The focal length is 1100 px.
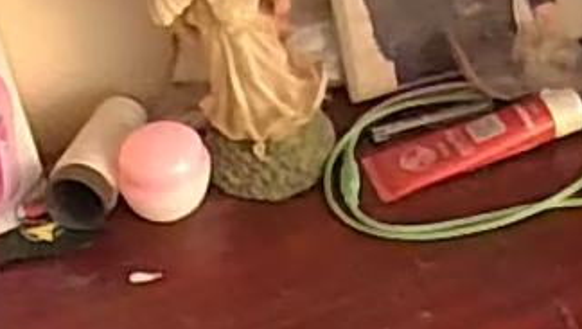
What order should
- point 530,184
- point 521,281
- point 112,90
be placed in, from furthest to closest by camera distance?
point 112,90 → point 530,184 → point 521,281

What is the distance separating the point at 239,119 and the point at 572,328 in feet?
0.760

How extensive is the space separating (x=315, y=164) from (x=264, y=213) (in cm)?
4.5

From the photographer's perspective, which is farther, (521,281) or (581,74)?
(581,74)

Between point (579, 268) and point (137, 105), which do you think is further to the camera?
point (137, 105)

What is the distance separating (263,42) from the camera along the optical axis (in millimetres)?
676

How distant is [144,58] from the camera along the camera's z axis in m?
0.753

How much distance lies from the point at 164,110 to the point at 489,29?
23.3 cm

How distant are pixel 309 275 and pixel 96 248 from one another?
0.137m

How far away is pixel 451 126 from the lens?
27.98 inches

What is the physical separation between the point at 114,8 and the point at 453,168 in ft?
0.825

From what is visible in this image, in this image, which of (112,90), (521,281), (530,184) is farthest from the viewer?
(112,90)

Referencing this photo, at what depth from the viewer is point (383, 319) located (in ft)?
1.973

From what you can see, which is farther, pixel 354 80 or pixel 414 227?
pixel 354 80

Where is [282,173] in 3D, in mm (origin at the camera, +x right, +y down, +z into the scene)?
(-5, 6, 690)

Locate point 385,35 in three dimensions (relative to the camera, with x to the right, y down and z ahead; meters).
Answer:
(0.063, -0.087, 0.737)

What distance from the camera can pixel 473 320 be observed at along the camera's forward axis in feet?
1.937

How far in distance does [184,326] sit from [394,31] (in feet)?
0.821

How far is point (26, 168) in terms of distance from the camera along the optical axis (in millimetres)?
693

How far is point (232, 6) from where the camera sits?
0.644 m

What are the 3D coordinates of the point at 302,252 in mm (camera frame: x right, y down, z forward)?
(7, 52, 653)

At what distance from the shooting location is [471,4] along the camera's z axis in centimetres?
75.4

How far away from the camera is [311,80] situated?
678mm
